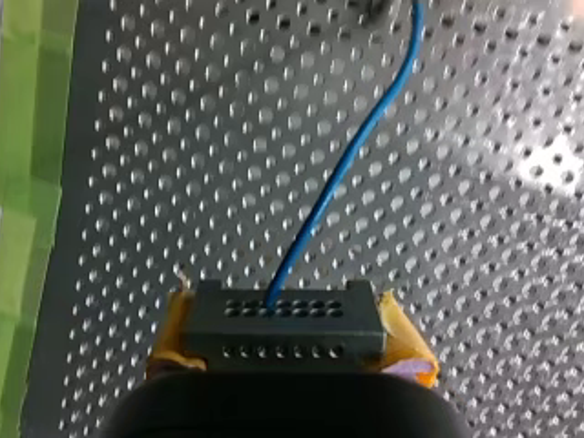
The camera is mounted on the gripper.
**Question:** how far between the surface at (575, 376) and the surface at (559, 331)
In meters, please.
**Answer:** 0.037 m

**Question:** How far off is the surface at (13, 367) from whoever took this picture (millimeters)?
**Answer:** 418 mm

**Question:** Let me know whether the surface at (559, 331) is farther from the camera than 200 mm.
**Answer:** Yes

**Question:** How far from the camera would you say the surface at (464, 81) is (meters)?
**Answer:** 0.357 m

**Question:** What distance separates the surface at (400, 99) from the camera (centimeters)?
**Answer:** 36.1 cm

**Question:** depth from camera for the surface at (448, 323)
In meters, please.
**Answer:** 0.390 m

